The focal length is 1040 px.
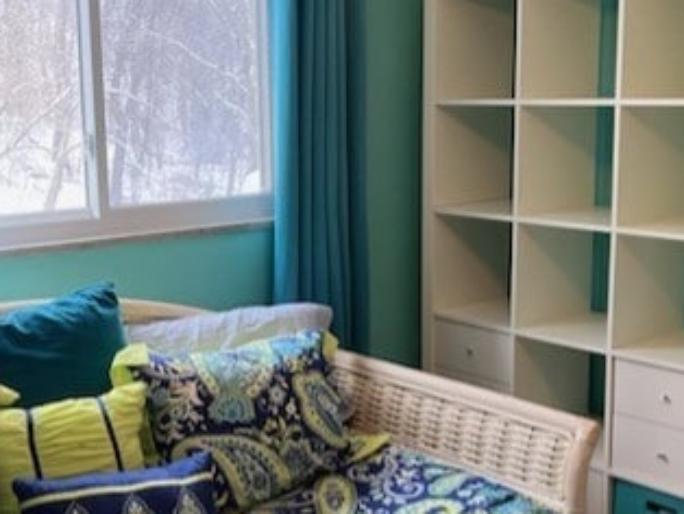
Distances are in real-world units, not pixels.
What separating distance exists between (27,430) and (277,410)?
1.89ft

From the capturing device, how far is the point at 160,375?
7.65 ft

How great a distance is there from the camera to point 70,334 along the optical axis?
93.6 inches

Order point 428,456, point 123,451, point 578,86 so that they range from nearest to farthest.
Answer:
point 123,451 → point 428,456 → point 578,86

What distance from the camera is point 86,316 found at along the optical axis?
2.43m

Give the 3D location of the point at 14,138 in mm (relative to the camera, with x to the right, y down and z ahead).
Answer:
(-837, -303, 2657)

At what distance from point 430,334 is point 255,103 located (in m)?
0.96

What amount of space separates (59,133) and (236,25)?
635mm

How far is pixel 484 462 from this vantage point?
2490 millimetres

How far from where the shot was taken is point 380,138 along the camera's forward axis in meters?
3.39

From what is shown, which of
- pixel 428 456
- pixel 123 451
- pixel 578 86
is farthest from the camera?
pixel 578 86

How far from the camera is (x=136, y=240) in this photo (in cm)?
288

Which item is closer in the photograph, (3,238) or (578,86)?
(3,238)

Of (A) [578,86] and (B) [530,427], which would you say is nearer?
(B) [530,427]

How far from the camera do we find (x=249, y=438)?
235 cm

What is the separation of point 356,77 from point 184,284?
31.9 inches

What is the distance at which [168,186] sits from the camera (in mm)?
2956

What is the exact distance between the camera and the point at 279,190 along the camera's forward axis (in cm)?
305

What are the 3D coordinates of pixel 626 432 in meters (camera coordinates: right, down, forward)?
(0.80, 0.50, 2.94)

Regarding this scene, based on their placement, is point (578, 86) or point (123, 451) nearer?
point (123, 451)

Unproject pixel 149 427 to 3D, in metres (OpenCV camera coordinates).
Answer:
(-0.42, 0.38, 2.29)

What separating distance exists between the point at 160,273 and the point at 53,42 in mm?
691

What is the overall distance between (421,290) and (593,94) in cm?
85
